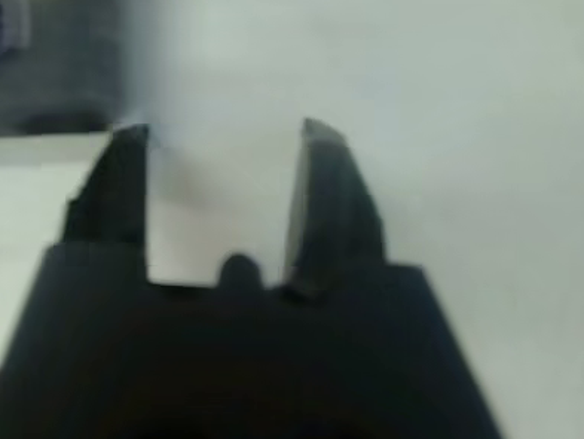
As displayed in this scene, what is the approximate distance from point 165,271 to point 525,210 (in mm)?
107

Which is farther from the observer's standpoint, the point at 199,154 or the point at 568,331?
the point at 568,331

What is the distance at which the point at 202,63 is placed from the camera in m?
0.114

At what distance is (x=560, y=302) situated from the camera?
0.152m

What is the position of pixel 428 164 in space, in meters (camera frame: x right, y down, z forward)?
(0.039, -0.016, 0.135)

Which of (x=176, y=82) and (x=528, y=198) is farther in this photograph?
(x=528, y=198)

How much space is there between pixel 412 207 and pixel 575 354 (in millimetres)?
70

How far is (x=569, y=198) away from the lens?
0.486 feet

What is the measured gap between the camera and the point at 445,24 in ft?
0.428

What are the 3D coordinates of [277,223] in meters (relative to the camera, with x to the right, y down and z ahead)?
(-0.004, 0.001, 0.125)

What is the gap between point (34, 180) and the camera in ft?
0.340

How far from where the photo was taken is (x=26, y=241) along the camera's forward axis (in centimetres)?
10.6

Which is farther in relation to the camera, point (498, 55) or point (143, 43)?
point (498, 55)

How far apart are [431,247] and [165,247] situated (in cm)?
7.7

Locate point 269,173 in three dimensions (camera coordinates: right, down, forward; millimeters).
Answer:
(-6, -13, 122)

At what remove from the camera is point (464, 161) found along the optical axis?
0.138 metres

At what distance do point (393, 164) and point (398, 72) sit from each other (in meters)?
0.026

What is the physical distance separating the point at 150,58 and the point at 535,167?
0.116 metres

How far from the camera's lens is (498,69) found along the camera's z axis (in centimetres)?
13.7

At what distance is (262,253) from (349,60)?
60mm

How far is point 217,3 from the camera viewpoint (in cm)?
11.3
